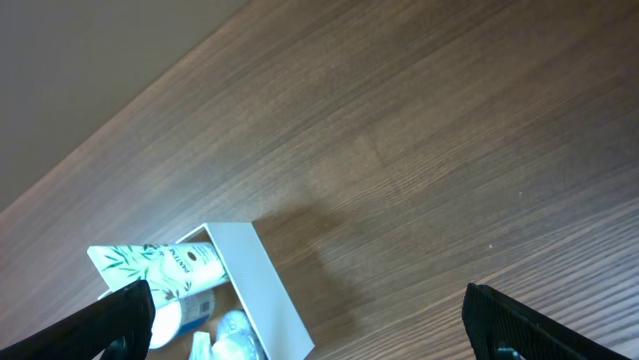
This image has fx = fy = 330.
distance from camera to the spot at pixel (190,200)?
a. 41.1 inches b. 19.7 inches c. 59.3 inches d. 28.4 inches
b. 19.7 inches
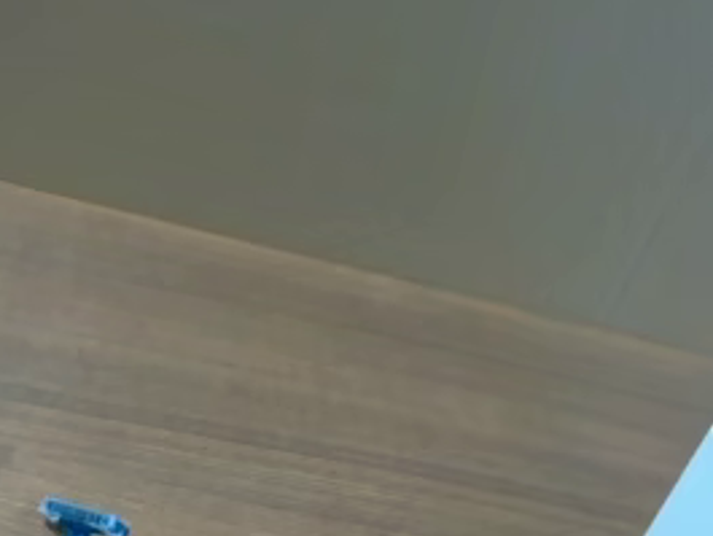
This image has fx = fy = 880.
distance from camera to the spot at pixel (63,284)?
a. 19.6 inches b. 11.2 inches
a. 19.6 inches
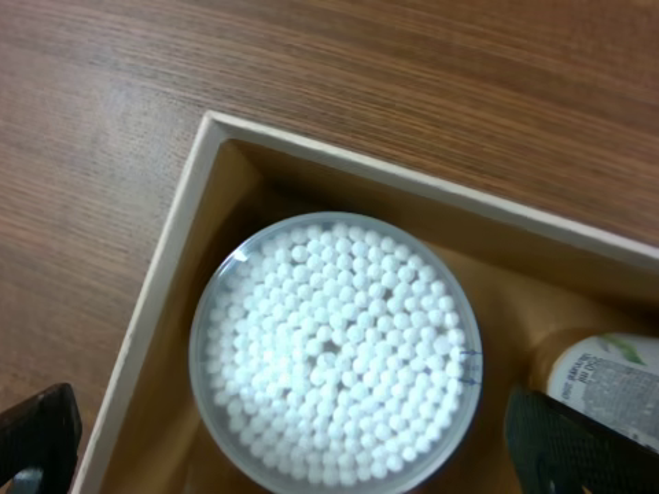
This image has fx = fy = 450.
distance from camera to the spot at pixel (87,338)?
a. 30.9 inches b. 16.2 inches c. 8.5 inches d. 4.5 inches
c. 8.5 inches
